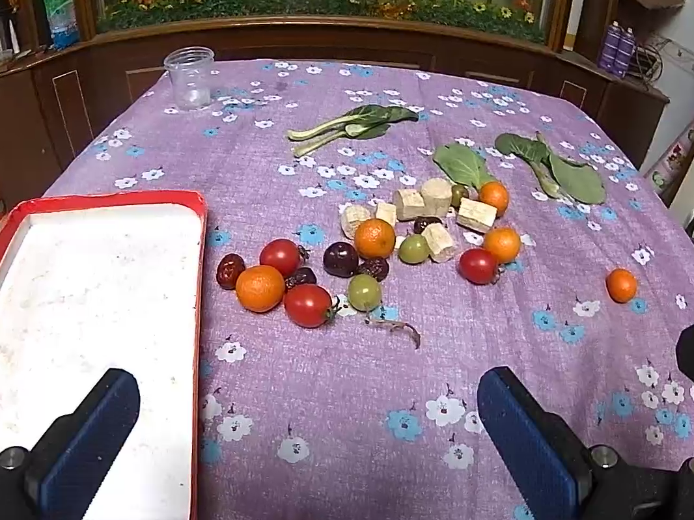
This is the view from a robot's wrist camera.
The red-rimmed white tray at (86, 284) lands on which side, left or right, if the image is flipped side-to-side?
A. right
B. left
=> A.
Pulling the red-rimmed white tray at (86, 284) to centre it in the picture: is the trailing edge its left or right side?
A. left
B. right
=> A.
